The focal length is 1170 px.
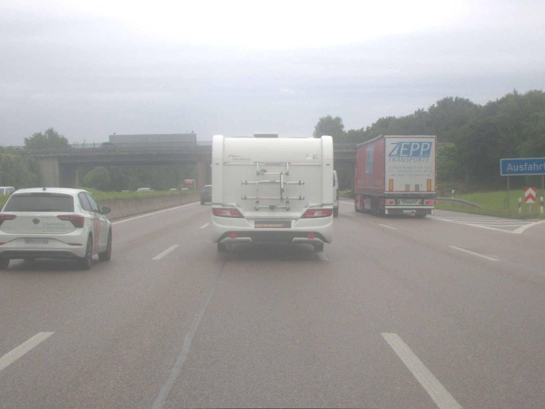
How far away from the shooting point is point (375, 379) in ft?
30.6

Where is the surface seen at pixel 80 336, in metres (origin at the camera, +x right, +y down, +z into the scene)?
(-1.95, 1.33, 11.87)

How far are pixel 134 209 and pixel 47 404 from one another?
48434 millimetres

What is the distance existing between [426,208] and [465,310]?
4060 centimetres

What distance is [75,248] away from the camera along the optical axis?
61.4 ft

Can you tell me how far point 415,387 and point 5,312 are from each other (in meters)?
6.69

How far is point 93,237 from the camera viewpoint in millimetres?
19960

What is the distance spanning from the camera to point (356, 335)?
1190 cm

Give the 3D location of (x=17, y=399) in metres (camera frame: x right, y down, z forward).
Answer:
(-1.84, 1.39, 8.39)

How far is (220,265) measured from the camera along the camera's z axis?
73.0 feet

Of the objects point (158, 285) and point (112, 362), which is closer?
point (112, 362)

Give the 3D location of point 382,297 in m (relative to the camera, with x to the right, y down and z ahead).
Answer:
(1.51, 1.27, 16.11)

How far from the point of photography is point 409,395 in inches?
340

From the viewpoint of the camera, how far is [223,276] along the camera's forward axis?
19.7 meters

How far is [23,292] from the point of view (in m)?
16.5

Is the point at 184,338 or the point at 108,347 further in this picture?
the point at 184,338

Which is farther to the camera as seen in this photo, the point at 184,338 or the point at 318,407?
the point at 184,338

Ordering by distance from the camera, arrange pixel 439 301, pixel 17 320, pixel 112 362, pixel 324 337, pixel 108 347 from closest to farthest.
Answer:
pixel 112 362 → pixel 108 347 → pixel 324 337 → pixel 17 320 → pixel 439 301

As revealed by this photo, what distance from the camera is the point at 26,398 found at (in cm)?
839

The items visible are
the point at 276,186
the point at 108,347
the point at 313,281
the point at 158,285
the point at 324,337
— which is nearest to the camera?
the point at 108,347

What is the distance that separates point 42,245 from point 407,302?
6113mm

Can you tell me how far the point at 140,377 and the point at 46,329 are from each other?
318 cm

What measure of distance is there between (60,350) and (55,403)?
8.67 ft
